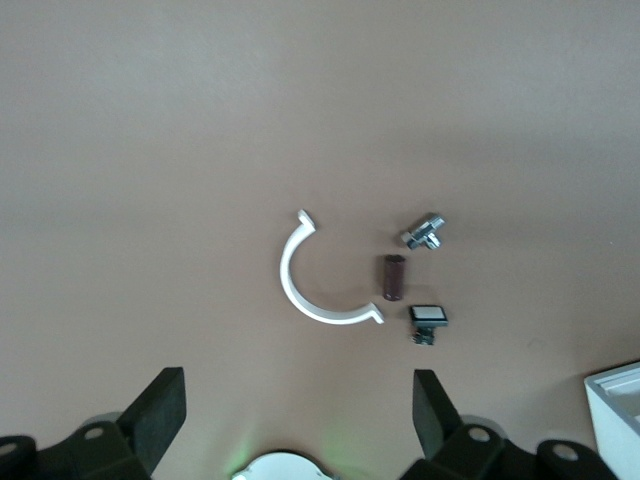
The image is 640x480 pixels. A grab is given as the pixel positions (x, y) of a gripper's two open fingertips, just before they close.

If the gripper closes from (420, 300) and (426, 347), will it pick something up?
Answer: Yes

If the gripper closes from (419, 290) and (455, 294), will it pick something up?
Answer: No

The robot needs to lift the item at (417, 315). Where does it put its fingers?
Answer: [[399, 319], [449, 323]]

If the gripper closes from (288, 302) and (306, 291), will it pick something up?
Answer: Yes

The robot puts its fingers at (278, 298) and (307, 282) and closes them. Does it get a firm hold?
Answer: Yes

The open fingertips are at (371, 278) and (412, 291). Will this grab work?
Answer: Yes

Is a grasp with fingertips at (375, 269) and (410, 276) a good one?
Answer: Yes

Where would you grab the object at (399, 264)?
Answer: [[376, 275], [409, 276]]

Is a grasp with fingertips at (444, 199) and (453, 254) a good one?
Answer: No

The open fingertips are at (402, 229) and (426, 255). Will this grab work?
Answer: Yes

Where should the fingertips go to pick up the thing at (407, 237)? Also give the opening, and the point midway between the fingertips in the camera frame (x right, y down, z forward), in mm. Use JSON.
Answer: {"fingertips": [[413, 219], [440, 248]], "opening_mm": 59, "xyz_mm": [144, -14, 537]}

